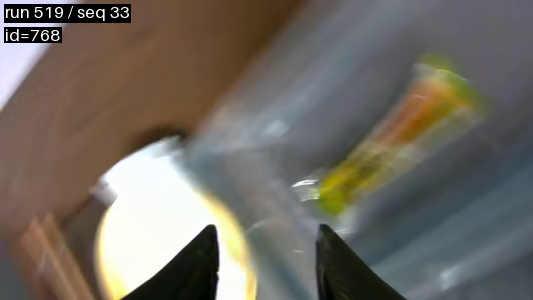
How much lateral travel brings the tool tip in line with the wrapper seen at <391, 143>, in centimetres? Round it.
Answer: 10 cm right
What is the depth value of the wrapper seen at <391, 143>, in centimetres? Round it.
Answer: approximately 21 cm
